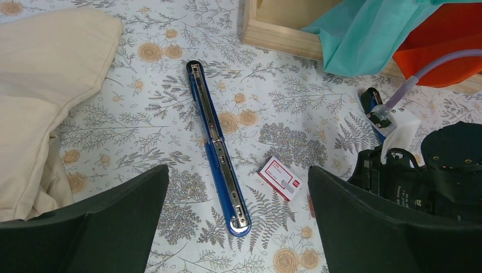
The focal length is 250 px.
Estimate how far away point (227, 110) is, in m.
0.423
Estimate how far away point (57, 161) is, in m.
0.332
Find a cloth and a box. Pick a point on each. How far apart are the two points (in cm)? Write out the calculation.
Cloth: at (59, 44), depth ≈ 37.3 cm
Box: at (277, 174), depth ≈ 39.5 cm
Gap across the image ≈ 39.5 cm
Depth gap = 39.5 - 37.3 = 2.2 cm
Straight-line distance = sqrt(gap across the image^2 + depth gap^2) = sqrt(39.5^2 + 2.2^2) = 39.6 cm
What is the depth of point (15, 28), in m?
0.362
